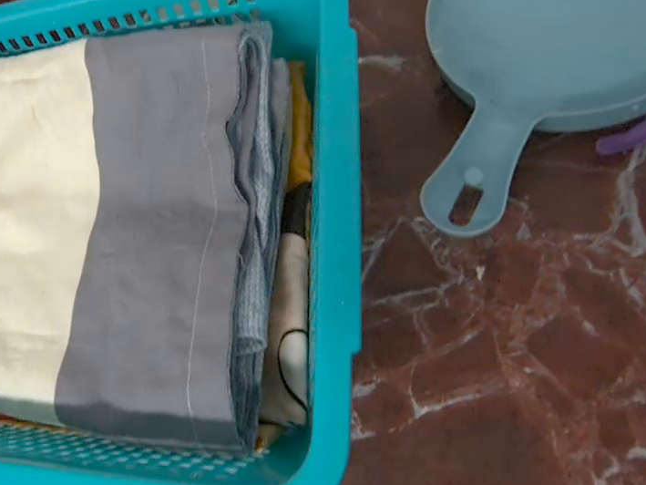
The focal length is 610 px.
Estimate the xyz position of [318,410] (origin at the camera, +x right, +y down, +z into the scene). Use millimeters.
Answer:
(-4, 58, 240)

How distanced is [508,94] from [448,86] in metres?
0.033

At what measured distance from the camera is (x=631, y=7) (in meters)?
0.386

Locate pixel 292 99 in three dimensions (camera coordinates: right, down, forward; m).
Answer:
(-0.020, -0.076, 0.350)

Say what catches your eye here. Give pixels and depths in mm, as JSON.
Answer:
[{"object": "blue scoop", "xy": [575, 34], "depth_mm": 387}]

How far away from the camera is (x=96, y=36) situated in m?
0.359

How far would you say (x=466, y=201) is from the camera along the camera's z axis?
356 mm

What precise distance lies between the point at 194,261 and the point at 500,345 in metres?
0.159

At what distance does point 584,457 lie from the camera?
1.050 ft

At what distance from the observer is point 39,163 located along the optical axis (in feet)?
1.151

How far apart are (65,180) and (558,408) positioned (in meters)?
0.285

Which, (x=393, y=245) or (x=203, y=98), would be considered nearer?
(x=203, y=98)

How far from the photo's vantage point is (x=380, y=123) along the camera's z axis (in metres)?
0.395

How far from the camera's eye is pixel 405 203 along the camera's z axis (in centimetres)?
37.4

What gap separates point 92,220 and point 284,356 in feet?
0.435

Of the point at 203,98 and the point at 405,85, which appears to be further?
the point at 405,85

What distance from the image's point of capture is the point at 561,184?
0.363 m
